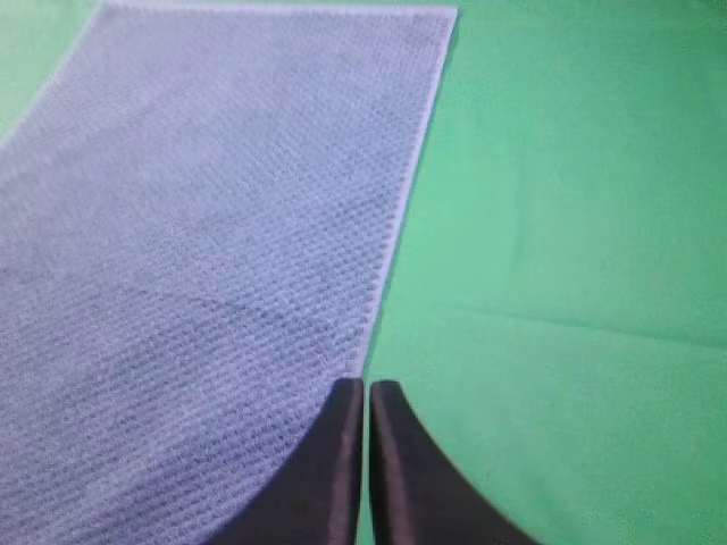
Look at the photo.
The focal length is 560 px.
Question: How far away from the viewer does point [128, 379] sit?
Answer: ~39.3 cm

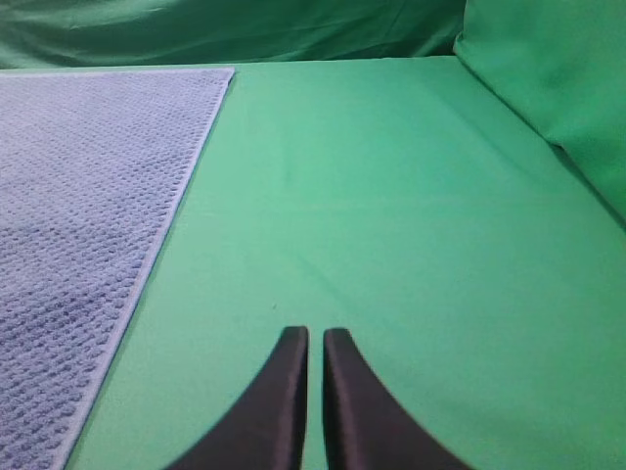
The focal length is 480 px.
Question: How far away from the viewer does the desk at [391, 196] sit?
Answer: ~39.9 cm

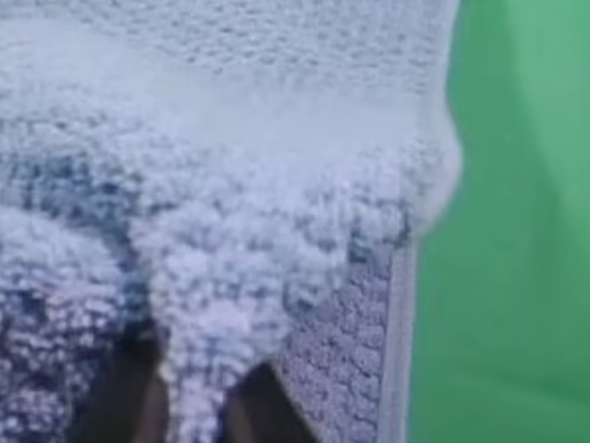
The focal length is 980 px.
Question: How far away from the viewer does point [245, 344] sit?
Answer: ~12.0 cm

